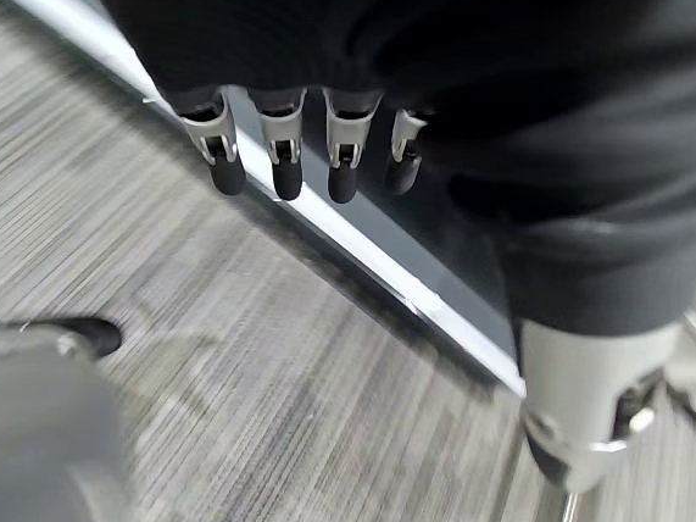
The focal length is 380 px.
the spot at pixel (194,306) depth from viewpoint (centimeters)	60
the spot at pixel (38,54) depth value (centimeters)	61
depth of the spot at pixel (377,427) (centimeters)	68
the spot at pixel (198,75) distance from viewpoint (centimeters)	8
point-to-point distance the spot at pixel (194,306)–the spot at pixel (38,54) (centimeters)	47
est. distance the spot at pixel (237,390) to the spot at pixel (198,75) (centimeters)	58
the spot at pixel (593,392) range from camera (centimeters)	6
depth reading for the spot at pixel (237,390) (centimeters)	59
